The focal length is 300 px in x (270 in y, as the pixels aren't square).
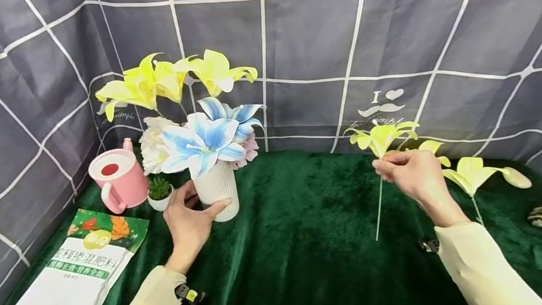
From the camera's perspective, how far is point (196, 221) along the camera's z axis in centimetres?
50.0

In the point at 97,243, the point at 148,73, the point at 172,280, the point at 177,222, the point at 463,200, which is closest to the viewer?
the point at 148,73

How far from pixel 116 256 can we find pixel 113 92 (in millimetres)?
341

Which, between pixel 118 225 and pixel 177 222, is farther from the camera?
pixel 118 225

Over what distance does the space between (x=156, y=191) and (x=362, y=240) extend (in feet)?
1.36

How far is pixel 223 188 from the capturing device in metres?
0.52

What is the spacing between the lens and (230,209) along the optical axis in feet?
1.95

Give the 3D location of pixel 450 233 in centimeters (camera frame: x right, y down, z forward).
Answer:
(23.5, 11.8, 42.7)

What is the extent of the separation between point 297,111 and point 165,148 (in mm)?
309

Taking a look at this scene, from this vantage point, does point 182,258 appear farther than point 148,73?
Yes

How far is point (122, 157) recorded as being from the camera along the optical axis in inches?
23.53

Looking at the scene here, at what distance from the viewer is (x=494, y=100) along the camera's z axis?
0.59 m

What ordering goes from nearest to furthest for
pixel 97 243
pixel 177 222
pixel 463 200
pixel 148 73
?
pixel 148 73, pixel 177 222, pixel 97 243, pixel 463 200

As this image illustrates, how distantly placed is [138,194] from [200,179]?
21.1 cm

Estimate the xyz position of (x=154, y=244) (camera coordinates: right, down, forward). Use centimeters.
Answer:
(-22.9, 20.0, 57.4)

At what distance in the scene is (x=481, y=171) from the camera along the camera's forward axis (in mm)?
625

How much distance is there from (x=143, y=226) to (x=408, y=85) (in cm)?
60.6

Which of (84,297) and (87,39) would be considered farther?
(87,39)

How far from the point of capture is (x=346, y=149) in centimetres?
74.6

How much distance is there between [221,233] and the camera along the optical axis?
1.950ft

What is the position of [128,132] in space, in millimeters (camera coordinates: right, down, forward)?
(-376, -59, 753)

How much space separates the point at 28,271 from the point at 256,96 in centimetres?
58.1

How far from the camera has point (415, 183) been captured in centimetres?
47.7
